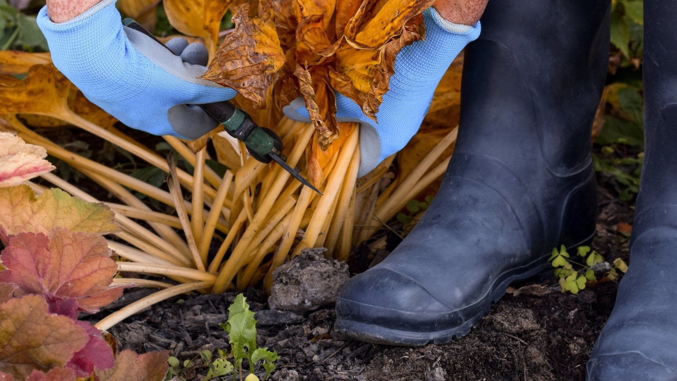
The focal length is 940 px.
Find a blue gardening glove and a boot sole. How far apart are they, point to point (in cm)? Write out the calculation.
Blue gardening glove: pixel (402, 91), depth ≈ 75.5 cm
Boot sole: pixel (455, 331), depth ≈ 74.2 cm
Difference across the image ≈ 19.5 cm
Depth difference = 75.5 − 74.2 = 1.3 cm
Straight-line distance = √(difference across the image² + depth difference²) = √(19.5² + 1.3²) = 19.5 cm
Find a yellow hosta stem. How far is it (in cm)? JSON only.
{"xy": [260, 216], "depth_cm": 81.4}
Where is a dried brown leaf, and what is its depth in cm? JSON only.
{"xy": [248, 57], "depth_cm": 68.8}
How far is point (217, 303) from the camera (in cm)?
82.9
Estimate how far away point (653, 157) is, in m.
0.760
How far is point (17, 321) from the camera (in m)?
0.567
